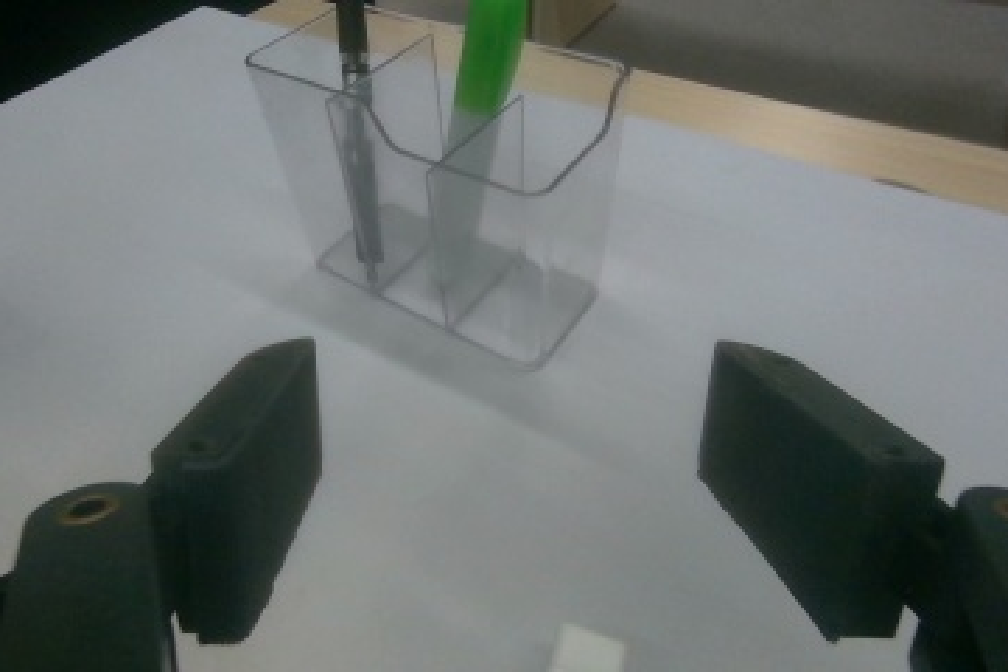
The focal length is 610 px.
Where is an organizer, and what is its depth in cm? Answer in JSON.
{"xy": [455, 217], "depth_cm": 20.8}
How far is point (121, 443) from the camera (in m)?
0.238
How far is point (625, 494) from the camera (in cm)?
21.0
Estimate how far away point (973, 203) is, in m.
0.326
